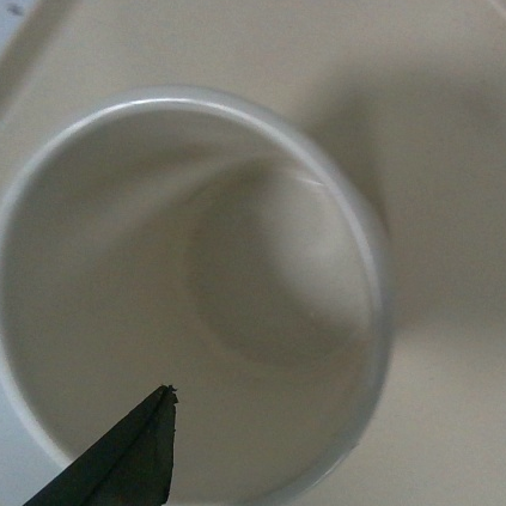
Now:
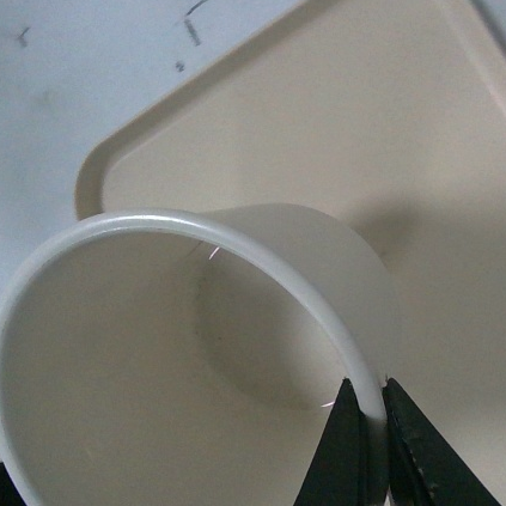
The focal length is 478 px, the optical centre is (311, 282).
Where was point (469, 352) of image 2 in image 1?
[460, 254]
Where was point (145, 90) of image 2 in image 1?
out of view
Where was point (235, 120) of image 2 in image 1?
[101, 57]
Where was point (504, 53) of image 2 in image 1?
out of view
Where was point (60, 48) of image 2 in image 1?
out of view
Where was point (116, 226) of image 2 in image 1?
moved
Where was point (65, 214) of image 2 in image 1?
out of view
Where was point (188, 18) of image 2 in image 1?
out of view
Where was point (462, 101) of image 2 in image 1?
out of view
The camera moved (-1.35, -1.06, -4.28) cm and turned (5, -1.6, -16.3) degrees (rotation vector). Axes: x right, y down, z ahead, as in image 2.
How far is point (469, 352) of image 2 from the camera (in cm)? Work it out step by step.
Match in image 1: (460, 254)
Lens distortion: small
Corrected for the turn = (460, 254) rotated by (-5, 1.6, 16.3) degrees = (471, 340)
Disparity in y = 340 − 352 = -12 px
Pixels from centre = 340 − 282 = 58 px
Depth = (focal length × move down − pixels from centre × move ahead) ÷ disparity = (478 × (-1.06) − 58 × (-4.28)) ÷ (-12) = (-506.68 − (-248.24)) ÷ (-12) = -258.44 ÷ (-12) = 21.5 cm
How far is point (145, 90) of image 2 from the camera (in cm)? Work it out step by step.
Match in image 1: out of view, so can't triangulate
Estimated depth ≈ 25.7 cm
